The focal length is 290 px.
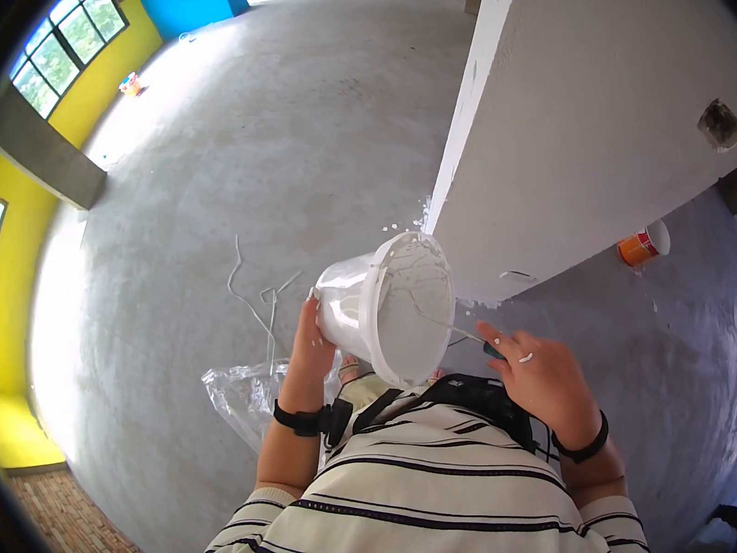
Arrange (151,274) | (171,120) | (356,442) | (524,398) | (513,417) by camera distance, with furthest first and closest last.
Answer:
(171,120), (151,274), (513,417), (356,442), (524,398)

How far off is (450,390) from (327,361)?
187mm

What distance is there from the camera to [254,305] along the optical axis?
4.716ft

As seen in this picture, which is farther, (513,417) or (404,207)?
(404,207)

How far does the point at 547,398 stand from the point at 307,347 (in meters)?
0.281

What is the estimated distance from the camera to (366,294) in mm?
261

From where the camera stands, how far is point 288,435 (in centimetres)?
33.1

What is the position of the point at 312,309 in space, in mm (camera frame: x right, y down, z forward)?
(-68, 40, 340)

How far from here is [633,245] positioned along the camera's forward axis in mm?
1179

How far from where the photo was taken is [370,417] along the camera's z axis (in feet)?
1.285

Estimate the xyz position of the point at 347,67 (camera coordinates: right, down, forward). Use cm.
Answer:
(-21.3, -175.5, 190.7)

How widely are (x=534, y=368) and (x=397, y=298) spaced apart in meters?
0.234

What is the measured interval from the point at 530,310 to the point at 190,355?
200.3 centimetres

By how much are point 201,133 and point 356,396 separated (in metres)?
2.293

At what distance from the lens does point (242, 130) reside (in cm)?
176.7

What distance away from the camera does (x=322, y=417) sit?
0.362 metres

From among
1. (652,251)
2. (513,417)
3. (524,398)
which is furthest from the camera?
(652,251)

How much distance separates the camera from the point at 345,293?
313mm

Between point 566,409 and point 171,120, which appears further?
point 171,120

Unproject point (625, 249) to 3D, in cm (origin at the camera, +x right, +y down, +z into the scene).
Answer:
(167.7, -19.1, 129.0)

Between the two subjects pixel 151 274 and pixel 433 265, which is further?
pixel 151 274

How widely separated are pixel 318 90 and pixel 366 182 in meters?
1.024

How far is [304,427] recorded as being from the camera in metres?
0.341
